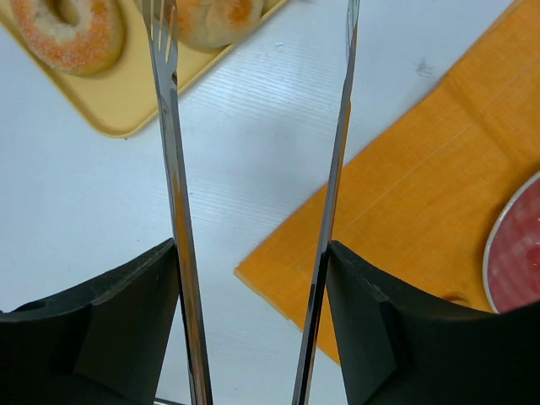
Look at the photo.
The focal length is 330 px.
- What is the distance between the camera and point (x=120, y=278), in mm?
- Around 95 millimetres
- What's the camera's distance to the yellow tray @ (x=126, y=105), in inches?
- Around 12.3 inches
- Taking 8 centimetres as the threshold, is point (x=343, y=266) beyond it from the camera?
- Yep
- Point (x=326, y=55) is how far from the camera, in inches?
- Around 11.6 inches
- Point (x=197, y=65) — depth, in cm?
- Around 30.1 centimetres
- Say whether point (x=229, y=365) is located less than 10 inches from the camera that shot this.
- Nope
